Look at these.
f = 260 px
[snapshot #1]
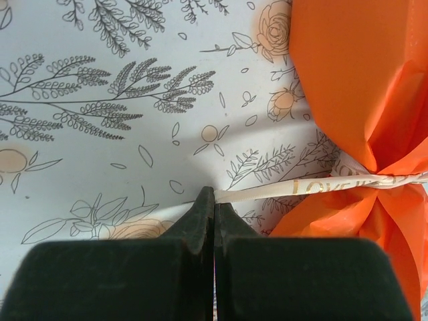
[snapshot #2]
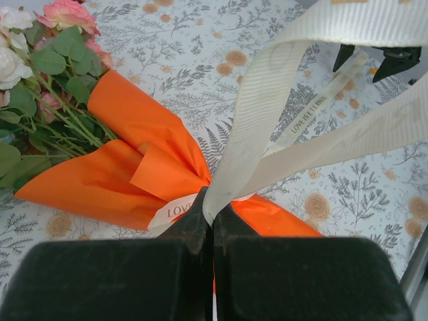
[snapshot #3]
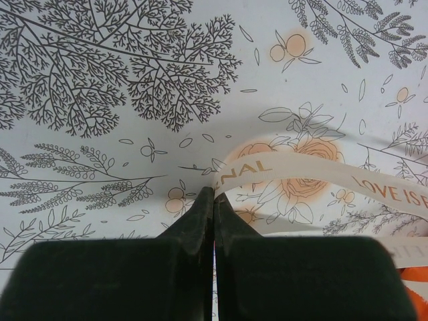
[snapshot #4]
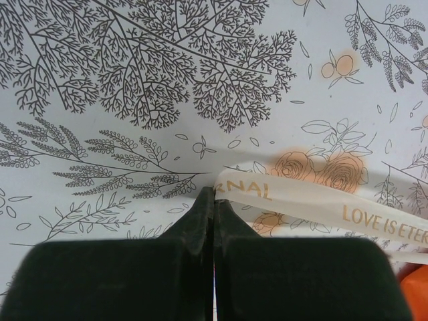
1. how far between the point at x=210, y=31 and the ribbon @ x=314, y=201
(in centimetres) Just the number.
12.4
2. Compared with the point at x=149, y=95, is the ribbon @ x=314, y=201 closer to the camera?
No
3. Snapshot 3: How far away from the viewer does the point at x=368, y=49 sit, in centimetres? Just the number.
14.8
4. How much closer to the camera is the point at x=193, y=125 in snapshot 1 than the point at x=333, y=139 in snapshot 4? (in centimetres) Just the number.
2.9
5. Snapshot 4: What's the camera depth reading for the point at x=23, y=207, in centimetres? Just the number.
12.5
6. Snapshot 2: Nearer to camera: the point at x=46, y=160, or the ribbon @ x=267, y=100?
ribbon @ x=267, y=100
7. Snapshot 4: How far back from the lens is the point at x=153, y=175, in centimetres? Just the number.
13.8
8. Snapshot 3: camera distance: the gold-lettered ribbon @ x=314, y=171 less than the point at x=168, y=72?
No
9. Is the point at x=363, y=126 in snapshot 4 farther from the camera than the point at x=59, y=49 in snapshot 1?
Yes
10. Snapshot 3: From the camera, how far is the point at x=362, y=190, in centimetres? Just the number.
18.3
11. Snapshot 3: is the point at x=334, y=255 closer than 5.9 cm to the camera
Yes
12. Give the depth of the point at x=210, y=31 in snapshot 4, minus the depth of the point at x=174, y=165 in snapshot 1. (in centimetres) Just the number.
-2.1
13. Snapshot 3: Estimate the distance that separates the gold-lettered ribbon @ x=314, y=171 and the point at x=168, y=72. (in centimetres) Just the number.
10.8
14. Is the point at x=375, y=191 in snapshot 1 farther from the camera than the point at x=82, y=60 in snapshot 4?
Yes
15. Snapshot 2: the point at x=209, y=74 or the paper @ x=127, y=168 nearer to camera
paper @ x=127, y=168
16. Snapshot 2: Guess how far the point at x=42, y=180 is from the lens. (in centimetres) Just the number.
28.9
